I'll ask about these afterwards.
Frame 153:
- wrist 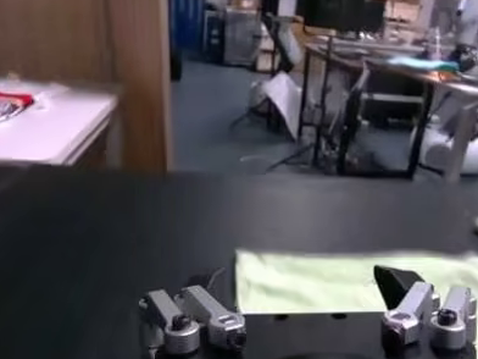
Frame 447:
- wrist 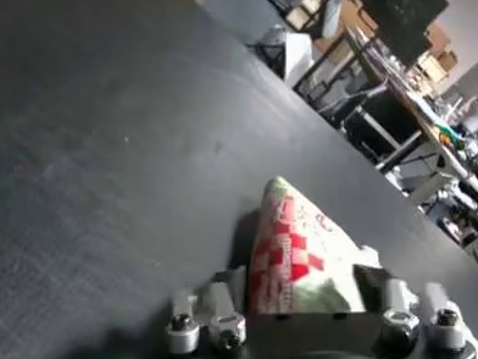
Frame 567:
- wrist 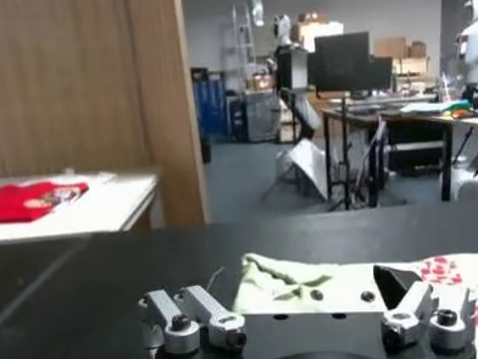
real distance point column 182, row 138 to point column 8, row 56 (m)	0.66
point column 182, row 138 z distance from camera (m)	1.15
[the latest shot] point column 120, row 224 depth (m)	0.79
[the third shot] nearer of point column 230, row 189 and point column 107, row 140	point column 107, row 140
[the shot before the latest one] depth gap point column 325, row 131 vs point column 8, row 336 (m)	0.41
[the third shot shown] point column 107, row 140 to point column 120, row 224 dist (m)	0.75
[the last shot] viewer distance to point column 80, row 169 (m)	1.47
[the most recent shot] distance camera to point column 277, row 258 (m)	0.54
